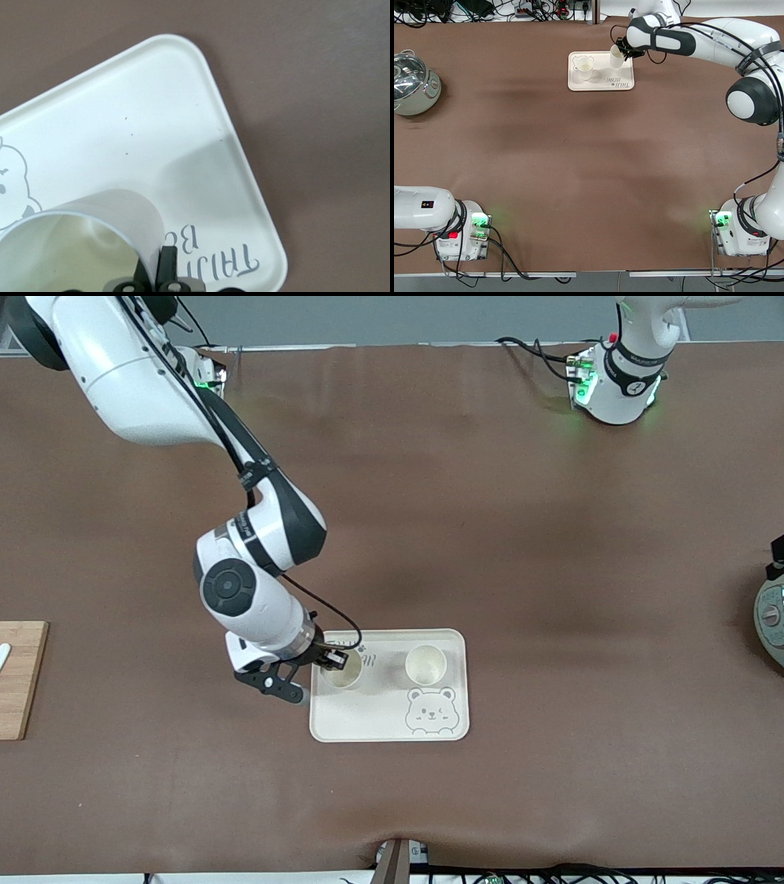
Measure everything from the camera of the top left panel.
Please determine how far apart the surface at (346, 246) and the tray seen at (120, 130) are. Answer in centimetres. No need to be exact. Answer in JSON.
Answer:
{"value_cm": 20}
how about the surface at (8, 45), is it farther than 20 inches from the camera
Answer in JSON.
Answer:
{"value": false}
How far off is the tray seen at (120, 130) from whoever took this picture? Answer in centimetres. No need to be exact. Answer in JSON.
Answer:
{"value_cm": 26}
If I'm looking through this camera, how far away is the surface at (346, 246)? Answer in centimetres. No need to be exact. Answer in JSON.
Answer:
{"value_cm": 25}
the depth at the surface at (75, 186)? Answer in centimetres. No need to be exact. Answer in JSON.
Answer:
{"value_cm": 28}
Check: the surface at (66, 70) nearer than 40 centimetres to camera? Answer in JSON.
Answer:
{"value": true}
